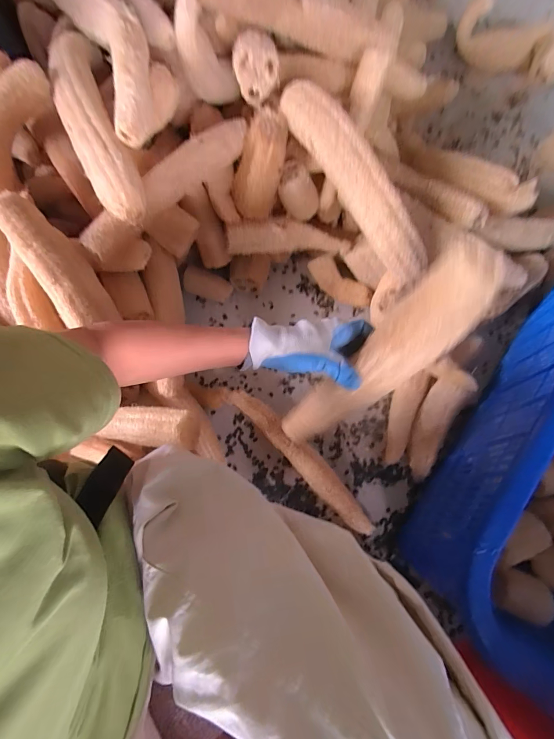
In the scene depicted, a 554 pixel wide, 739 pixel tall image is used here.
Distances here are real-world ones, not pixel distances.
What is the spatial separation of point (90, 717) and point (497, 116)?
1.573 meters

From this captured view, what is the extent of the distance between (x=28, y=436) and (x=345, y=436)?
680mm

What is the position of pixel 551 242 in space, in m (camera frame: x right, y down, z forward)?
(0.602, -0.269, 0.819)

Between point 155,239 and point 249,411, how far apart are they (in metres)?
0.388

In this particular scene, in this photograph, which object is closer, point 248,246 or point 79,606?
point 79,606

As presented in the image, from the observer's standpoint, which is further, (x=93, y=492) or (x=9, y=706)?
(x=93, y=492)

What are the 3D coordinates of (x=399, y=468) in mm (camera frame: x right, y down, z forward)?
(272, 231, 761)

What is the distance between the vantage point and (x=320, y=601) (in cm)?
26.4

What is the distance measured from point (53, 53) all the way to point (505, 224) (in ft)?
2.905

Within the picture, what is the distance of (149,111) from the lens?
0.615 metres

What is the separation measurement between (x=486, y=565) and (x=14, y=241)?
2.474ft

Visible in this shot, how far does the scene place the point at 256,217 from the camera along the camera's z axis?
74.4cm

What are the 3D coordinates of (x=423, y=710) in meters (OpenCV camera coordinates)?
(0.099, 0.233, 0.211)

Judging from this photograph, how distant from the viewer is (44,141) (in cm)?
73.3

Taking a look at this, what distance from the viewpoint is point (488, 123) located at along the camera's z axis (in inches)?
44.77

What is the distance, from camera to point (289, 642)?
239 millimetres

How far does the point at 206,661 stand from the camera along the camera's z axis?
23.4 cm

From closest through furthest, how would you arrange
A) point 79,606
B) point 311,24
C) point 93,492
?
point 79,606, point 93,492, point 311,24

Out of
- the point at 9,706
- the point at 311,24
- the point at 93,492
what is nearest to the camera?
the point at 9,706

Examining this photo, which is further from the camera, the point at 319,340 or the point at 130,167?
the point at 130,167

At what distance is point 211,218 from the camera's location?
2.486 feet

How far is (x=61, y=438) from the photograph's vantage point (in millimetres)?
201

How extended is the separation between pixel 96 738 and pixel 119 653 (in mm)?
61
